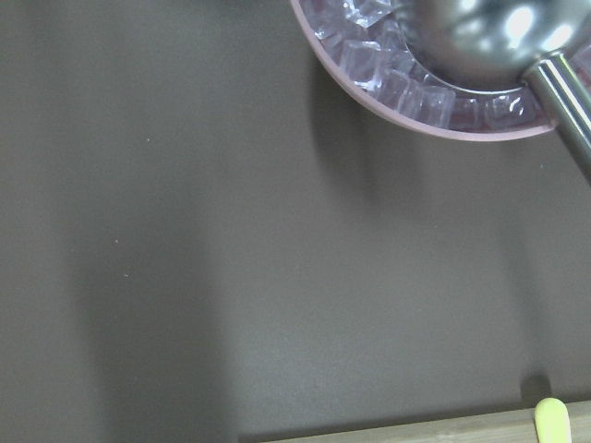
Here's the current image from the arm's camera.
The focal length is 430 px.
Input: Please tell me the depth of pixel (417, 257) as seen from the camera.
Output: 12.0 in or so.
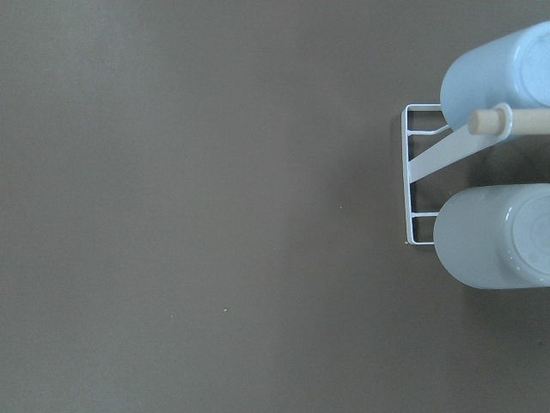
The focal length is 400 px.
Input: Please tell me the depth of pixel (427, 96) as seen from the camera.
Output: 15.3 in or so.
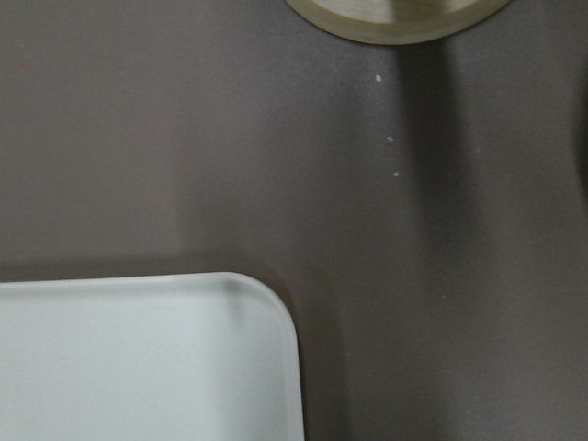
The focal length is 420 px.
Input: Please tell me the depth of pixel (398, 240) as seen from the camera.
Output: 8.1 in or so.
